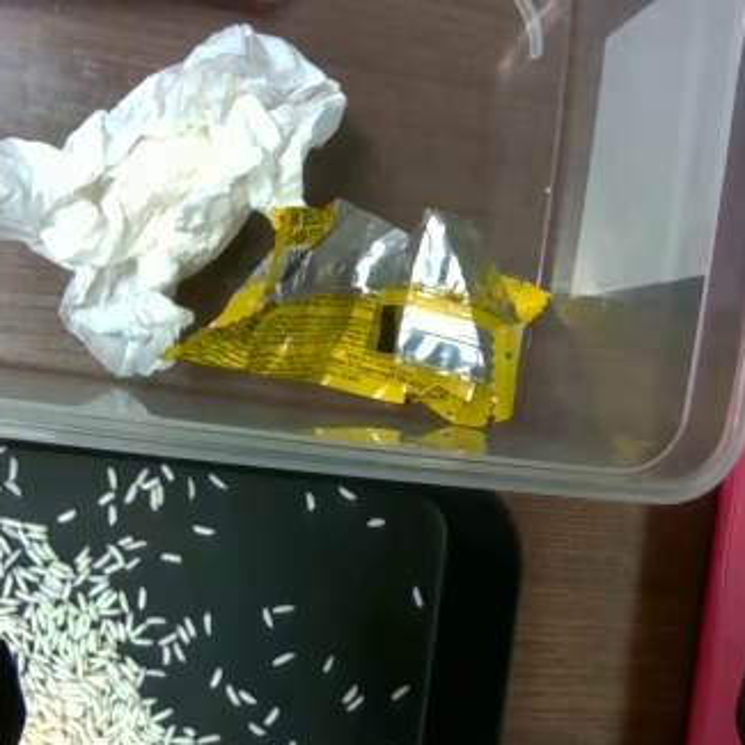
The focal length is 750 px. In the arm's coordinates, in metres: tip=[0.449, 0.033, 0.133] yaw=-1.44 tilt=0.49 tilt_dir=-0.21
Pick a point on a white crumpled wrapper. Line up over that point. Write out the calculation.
White crumpled wrapper: at (143, 195)
Going straight down, the gripper lands at: (304, 526)
Error right in the image ≈ -0.045 m
Error up in the image ≈ 0.090 m
Image right, in the arm's axes = (cos(yaw), sin(yaw)) = (cos(-1.44), sin(-1.44)) = (0.130, -0.991)
Image up, in the arm's axes = (-sin(yaw), cos(yaw)) = (0.991, 0.130)
Move = error right * image right + error up * image up = -0.045 * (0.130, -0.991) + 0.090 * (0.991, 0.130) = (0.083, 0.056) m
New position = tip + move = (0.449, 0.033) + (0.083, 0.056) = (0.532, 0.089) m
Length of the move = sqrt(0.083^2 + 0.056^2) = 0.100 m
Already lined up (within 0.02 m)? 0.100 >= 0.02, so no
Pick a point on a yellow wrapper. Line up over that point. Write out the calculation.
Yellow wrapper: at (374, 322)
Going straight down, the gripper lands at: (304, 526)
Error right in the image ≈ 0.015 m
Error up in the image ≈ 0.059 m
Image right, in the arm's axes = (cos(yaw), sin(yaw)) = (cos(-1.44), sin(-1.44)) = (0.130, -0.991)
Image up, in the arm's axes = (-sin(yaw), cos(yaw)) = (0.991, 0.130)
Move = error right * image right + error up * image up = 0.015 * (0.130, -0.991) + 0.059 * (0.991, 0.130) = (0.060, -0.007) m
New position = tip + move = (0.449, 0.033) + (0.060, -0.007) = (0.509, 0.026) m
Length of the move = sqrt(0.060^2 + (-0.007)^2) = 0.060 m
Already lined up (within 0.02 m)? 0.060 >= 0.02, so no
